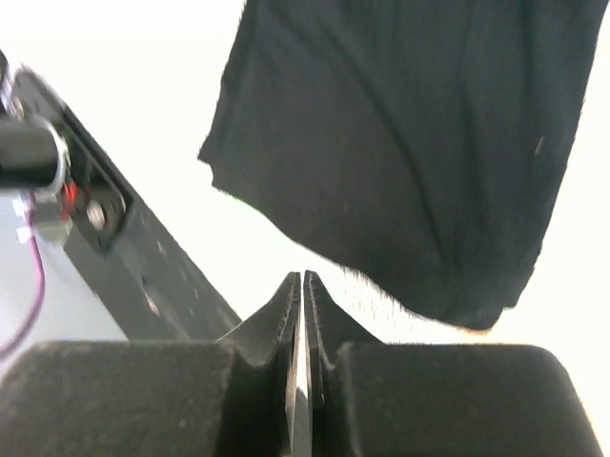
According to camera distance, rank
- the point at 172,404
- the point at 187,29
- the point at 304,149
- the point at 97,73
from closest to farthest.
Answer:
the point at 172,404
the point at 304,149
the point at 187,29
the point at 97,73

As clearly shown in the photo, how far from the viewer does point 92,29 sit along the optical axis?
12.09 inches

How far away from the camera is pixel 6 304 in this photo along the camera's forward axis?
1.482 ft

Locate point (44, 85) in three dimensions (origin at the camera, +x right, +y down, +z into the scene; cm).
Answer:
(-24.8, -14.0, 35.2)

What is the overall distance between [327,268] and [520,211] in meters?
0.109

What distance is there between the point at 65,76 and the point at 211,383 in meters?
0.398

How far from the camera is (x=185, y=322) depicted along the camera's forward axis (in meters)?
0.299

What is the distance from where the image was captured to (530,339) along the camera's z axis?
0.586 ft

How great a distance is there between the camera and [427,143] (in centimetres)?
18.0

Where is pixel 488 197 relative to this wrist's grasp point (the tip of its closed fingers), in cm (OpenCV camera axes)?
(8.3, -3.5, 1.7)

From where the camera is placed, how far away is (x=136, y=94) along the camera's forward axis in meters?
0.291

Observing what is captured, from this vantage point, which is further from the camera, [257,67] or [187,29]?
[187,29]

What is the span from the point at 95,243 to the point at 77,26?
18.8 cm

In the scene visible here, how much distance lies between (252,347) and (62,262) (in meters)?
0.385

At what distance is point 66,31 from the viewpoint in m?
0.325

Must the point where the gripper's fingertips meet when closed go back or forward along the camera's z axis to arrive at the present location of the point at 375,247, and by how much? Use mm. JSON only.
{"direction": "forward", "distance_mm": 61}

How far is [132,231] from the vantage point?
1.043 ft

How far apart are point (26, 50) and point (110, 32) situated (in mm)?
132

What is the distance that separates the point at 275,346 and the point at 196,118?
22.5cm

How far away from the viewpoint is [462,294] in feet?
0.607

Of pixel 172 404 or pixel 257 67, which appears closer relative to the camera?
pixel 172 404

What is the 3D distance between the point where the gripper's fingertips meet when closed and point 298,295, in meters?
0.034

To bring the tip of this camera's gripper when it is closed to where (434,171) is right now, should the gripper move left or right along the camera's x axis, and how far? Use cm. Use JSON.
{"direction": "right", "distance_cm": 6.3}

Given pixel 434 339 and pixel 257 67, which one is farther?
pixel 257 67

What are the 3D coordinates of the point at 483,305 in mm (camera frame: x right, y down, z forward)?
(89, 36, 186)

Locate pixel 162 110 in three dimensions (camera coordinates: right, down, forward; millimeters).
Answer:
(-107, -92, 279)

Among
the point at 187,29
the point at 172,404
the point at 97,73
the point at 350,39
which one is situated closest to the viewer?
the point at 172,404
